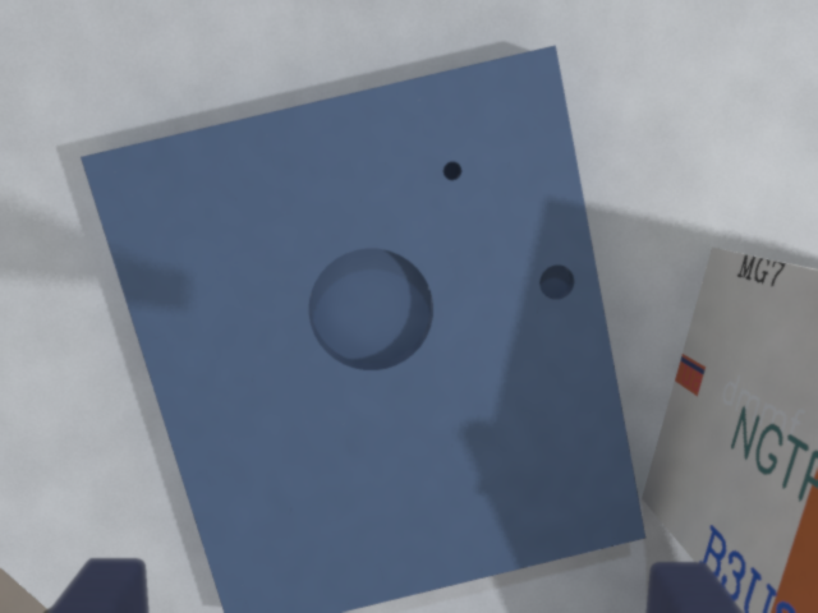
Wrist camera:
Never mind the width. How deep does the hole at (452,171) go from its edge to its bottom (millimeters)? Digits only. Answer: 7
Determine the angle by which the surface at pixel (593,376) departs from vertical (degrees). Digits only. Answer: 90
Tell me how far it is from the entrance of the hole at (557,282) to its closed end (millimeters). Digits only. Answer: 6
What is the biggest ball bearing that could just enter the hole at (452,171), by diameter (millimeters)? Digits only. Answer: 6
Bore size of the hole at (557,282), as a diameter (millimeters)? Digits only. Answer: 12
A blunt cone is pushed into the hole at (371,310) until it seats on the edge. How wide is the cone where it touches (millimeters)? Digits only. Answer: 43
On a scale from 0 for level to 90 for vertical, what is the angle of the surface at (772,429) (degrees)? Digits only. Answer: 90
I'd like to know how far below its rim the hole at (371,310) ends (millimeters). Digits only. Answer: 10
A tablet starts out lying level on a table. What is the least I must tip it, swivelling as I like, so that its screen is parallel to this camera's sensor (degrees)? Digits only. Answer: 11
